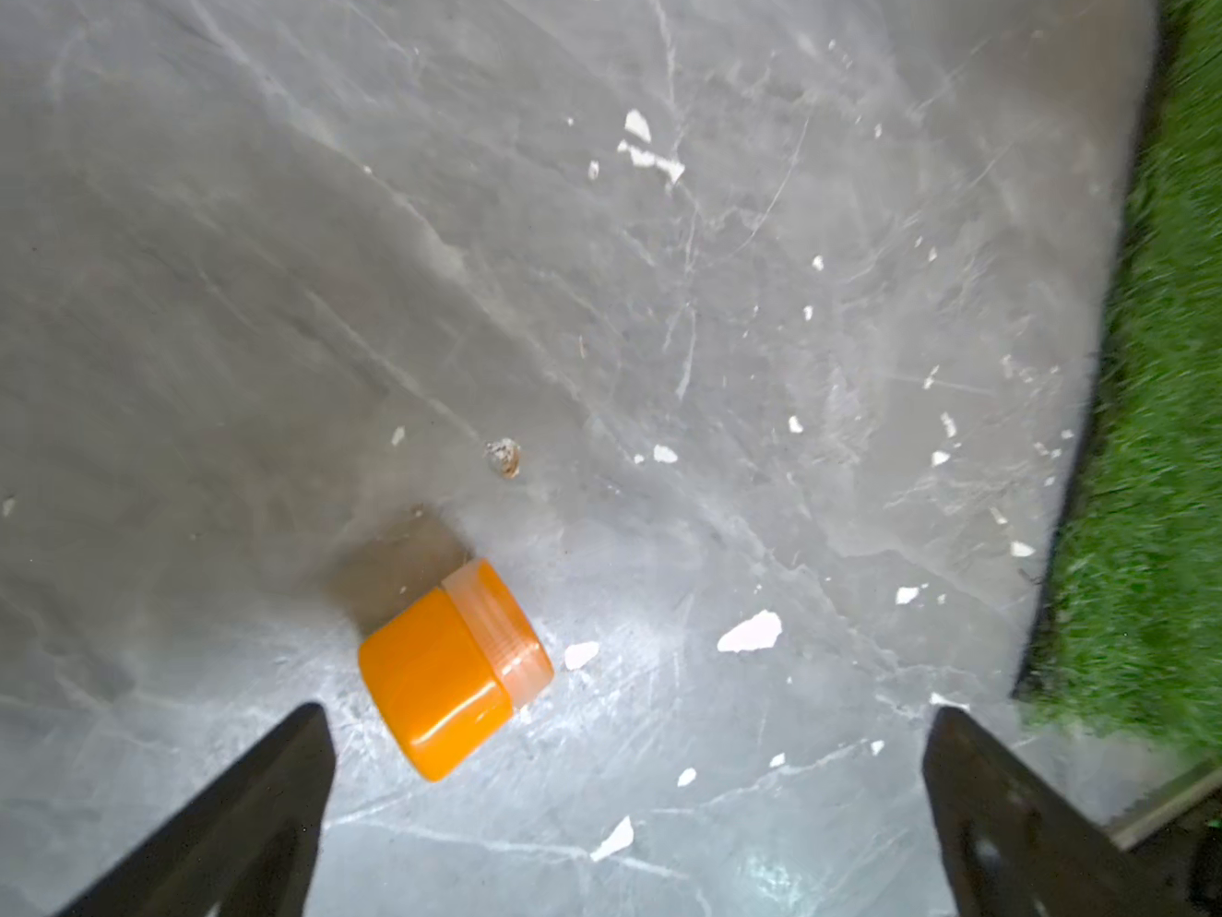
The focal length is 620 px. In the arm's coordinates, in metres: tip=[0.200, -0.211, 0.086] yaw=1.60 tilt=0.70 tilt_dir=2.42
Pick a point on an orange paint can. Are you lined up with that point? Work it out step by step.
Orange paint can: at (451, 667)
Spot straight below the gripper: (515, 639)
Offset right in the picture ≈ -0.013 m
Offset up in the picture ≈ -0.004 m
Picture right, in the arm's axes = (cos(yaw), sin(yaw)) = (cos(1.60), sin(1.60)) = (-0.029, 1.000)
Picture up, in the arm's axes = (-sin(yaw), cos(yaw)) = (-1.000, -0.029)
Move = offset right × picture right + offset up × picture up = -0.013 × (-0.029, 1.000) + (-0.004) × (-1.000, -0.029) = (0.004, -0.013) m
Target = tip + move = (0.200, -0.211) + (0.004, -0.013) = (0.204, -0.224) m
Length of the move = √(0.004² + (-0.013)²) = 0.014 m
Lined up (within 0.02 m)? 0.014 < 0.02, so yes
